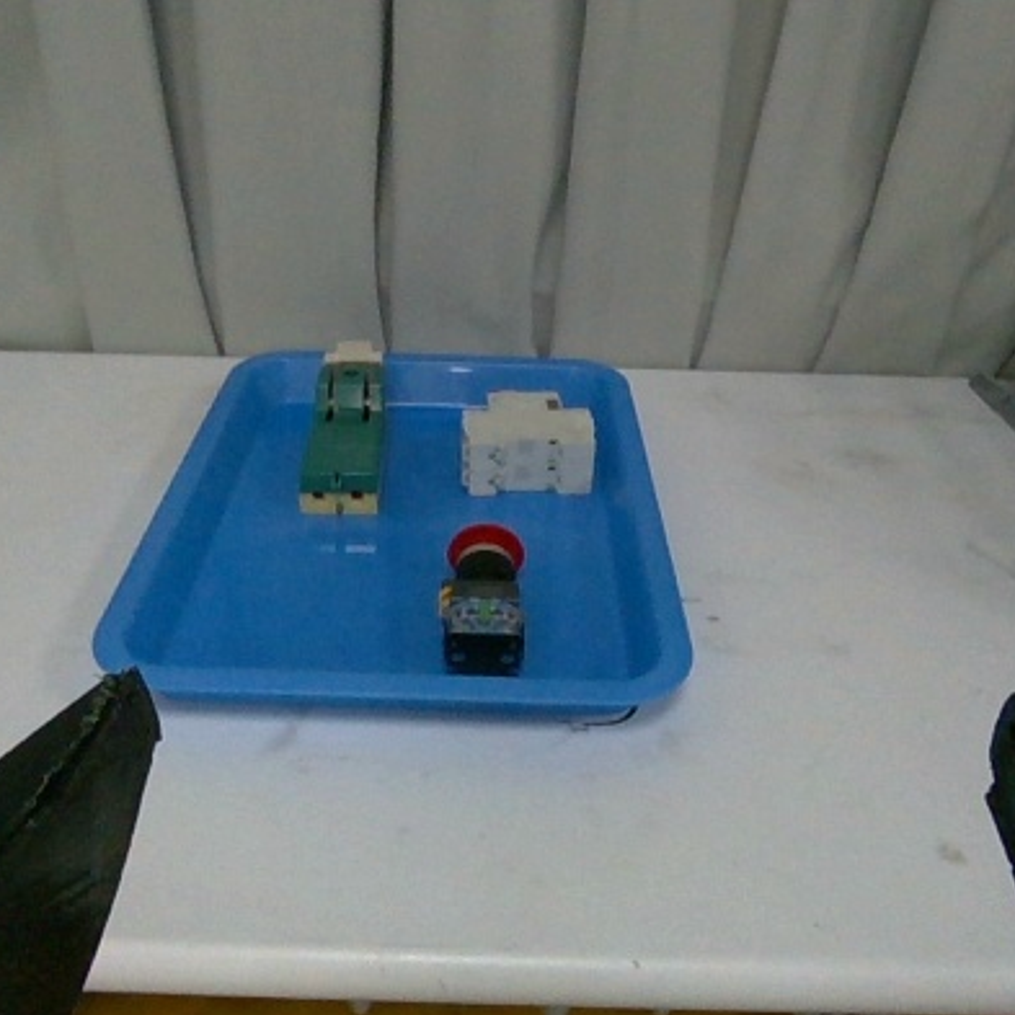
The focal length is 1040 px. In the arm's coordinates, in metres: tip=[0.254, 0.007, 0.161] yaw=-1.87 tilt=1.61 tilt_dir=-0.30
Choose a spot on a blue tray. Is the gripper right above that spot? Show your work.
Blue tray: at (251, 600)
Spot straight below the gripper: below the picture
Gap right in the picture ~ -0.110 m
Gap up in the picture ~ 0.349 m
Picture right, in the arm's axes = (cos(yaw), sin(yaw)) = (cos(-1.87), sin(-1.87)) = (-0.295, -0.956)
Picture up, in the arm's axes = (-sin(yaw), cos(yaw)) = (0.956, -0.295)
Move = gap right * picture right + gap up * picture up = -0.110 * (-0.295, -0.956) + 0.349 * (0.956, -0.295) = (0.366, 0.002) m
Target = tip + move = (0.254, 0.007) + (0.366, 0.002) = (0.620, 0.009) m
Distance to move = sqrt(0.366**2 + 0.002**2) = 0.366 m
Lined up (within 0.02 m)? 0.366 >= 0.02, so no
